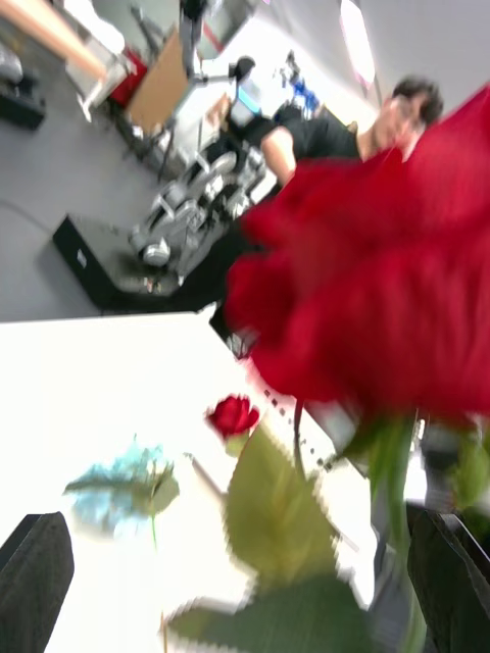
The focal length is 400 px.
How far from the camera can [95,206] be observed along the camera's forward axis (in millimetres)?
3017

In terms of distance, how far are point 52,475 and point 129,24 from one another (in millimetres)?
5410

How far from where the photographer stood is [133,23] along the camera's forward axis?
14.471 feet

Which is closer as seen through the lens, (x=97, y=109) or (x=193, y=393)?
(x=193, y=393)

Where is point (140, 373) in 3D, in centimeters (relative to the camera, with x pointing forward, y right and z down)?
(72.5, -18.5, 8.6)

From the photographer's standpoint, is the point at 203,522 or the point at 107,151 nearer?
the point at 203,522

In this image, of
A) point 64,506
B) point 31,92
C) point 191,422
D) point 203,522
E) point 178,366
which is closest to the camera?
point 64,506

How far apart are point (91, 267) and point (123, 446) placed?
1.770 metres

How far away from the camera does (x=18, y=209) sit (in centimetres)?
227.5

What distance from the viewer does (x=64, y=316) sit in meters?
1.943

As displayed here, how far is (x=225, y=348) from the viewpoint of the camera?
1073mm

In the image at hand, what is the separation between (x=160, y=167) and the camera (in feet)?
15.798

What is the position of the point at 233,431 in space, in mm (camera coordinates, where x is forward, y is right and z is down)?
(730, -17, 190)

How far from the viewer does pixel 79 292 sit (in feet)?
7.089

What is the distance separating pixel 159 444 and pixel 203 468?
0.282 ft

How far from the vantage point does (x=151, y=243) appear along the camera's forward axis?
2.369 metres

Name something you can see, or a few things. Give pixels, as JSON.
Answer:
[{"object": "bloom", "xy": [378, 306]}]

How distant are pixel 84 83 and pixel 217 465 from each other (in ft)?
16.030
